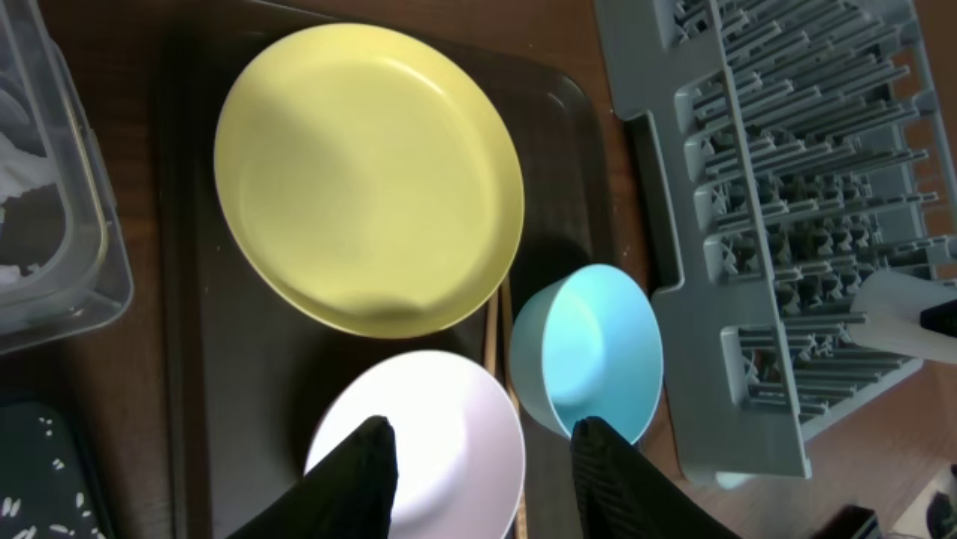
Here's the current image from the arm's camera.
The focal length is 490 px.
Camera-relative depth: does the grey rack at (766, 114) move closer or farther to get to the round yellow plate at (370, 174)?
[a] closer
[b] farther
a
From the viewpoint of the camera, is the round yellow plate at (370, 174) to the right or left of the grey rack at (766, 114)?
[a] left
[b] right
a
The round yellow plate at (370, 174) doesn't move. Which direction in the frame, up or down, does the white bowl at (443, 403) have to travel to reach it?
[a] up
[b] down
a
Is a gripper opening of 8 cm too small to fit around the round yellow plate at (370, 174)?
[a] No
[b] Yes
b
